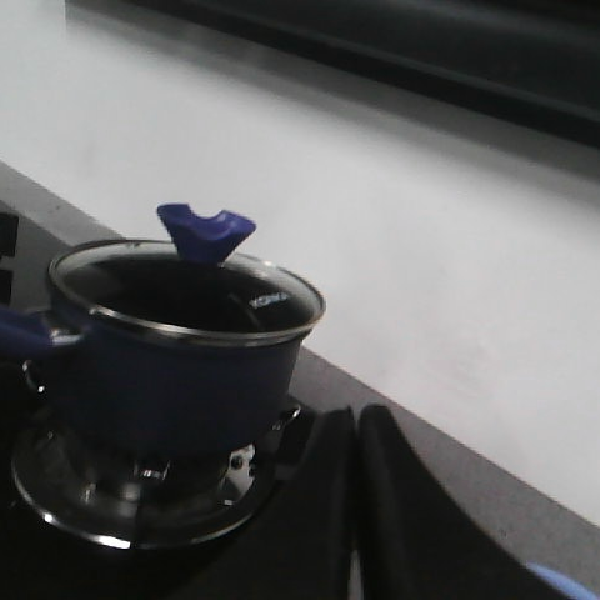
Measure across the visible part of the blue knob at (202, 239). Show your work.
True size ≈ 3.1 cm
Opposite edges: (199, 263), (206, 216)
Size in pixels = √((206 - 199)² + (263 - 216)²) = 48 px
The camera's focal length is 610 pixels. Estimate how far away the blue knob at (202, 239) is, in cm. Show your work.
Depth = focal length × true size / size in pixels = 610 × 3.1 / 48 = 39.4 cm
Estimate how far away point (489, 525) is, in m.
0.493
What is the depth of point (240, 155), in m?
0.719
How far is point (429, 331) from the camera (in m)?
0.608
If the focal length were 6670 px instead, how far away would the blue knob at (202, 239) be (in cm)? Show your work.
Depth = focal length × true size / size in pixels = 6670 × 3.1 / 48 = 430.8 cm
